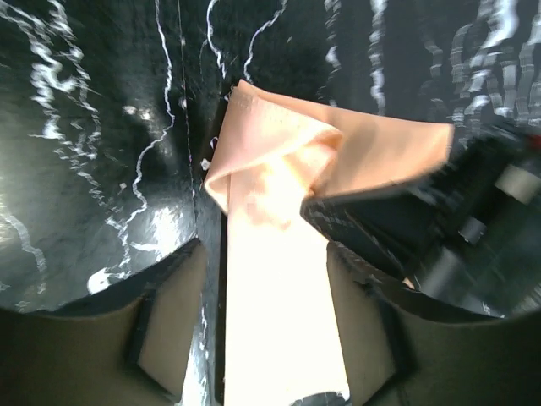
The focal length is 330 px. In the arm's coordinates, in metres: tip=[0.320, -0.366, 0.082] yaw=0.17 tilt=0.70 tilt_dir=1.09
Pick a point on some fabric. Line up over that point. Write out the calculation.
Fabric: pixel (286, 150)
Spot straight below the gripper: (223, 209)
Gap right in the picture ≈ 0.034 m
Gap up in the picture ≈ 0.036 m
Picture right, in the arm's axes = (cos(yaw), sin(yaw)) = (cos(0.17), sin(0.17)) = (0.986, 0.169)
Picture up, in the arm's axes = (-sin(yaw), cos(yaw)) = (-0.169, 0.986)
Move = gap right × picture right + gap up × picture up = 0.034 × (0.986, 0.169) + 0.036 × (-0.169, 0.986) = (0.027, 0.041) m
Target = tip + move = (0.320, -0.366) + (0.027, 0.041) = (0.347, -0.325) m
Distance to move = √(0.027² + 0.041²) = 0.049 m
Lined up to begin with (within 0.02 m)? 0.049 ≥ 0.02, so no
